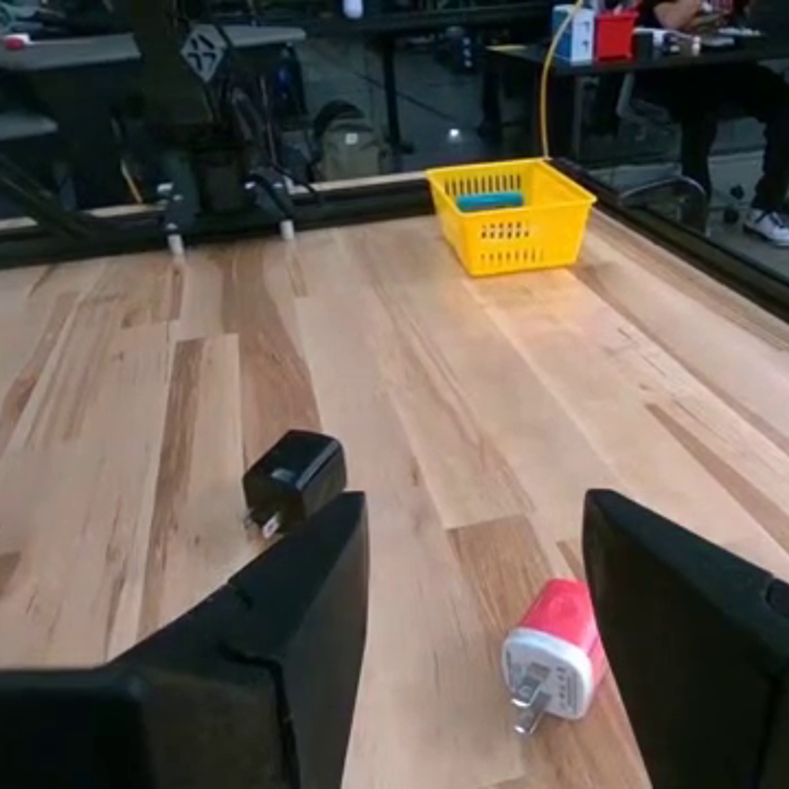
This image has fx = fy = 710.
- On a centred gripper, which side is a bumper pad against the red-and-white plug at (551, 654) least needed, left or right?
- left
- Sweeping a vertical line from the image's left edge toward its right, would it reach the red-and-white plug at (551, 654) before the black plug at (292, 481)?
- no
